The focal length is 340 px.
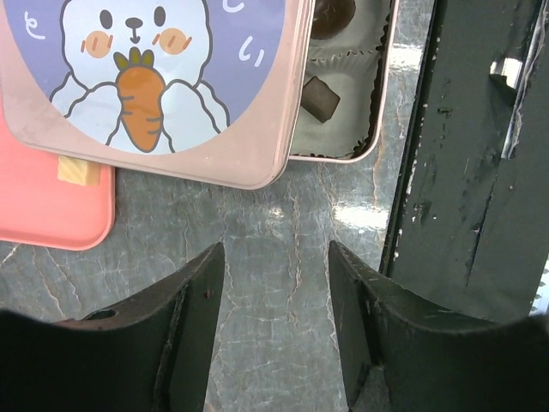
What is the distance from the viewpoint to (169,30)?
18.1 cm

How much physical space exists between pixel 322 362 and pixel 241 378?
7.6cm

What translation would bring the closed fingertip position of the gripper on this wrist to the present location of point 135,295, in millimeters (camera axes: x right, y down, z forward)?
(-36, 5, -60)

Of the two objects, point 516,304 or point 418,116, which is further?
point 516,304

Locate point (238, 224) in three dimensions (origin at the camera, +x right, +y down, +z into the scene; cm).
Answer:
(-3.3, 1.4, 27.1)

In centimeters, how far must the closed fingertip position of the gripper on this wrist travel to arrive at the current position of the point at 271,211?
11.9

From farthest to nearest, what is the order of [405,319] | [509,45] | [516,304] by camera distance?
[516,304], [509,45], [405,319]

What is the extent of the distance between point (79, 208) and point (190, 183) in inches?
3.78

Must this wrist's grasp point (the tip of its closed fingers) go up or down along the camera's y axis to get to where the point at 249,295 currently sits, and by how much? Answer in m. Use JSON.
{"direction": "down", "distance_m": 0.056}

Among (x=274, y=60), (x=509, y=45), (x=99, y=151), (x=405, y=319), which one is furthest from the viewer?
(x=509, y=45)

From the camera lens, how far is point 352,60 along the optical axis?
0.692ft

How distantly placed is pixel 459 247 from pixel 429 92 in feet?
0.40

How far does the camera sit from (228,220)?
0.27 metres

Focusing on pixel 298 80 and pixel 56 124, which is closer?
pixel 298 80

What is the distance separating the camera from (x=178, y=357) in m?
0.08

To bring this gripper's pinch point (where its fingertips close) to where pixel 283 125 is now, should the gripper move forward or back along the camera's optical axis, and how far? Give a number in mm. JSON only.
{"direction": "forward", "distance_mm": 35}

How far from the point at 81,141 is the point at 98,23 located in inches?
2.68

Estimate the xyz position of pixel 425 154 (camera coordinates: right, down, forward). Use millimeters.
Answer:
(108, -39, 249)

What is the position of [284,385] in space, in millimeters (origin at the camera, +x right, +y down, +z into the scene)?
(4, 162, 304)

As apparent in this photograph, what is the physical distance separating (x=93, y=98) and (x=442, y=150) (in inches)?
9.33

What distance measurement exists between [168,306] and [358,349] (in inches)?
2.03

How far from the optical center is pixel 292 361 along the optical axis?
11.71 inches

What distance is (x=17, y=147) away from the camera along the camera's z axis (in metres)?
0.27

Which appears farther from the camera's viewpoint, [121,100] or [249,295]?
[249,295]

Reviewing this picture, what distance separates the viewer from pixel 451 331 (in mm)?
42

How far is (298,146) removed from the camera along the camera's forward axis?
23.7cm

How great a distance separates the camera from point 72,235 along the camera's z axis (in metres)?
0.28
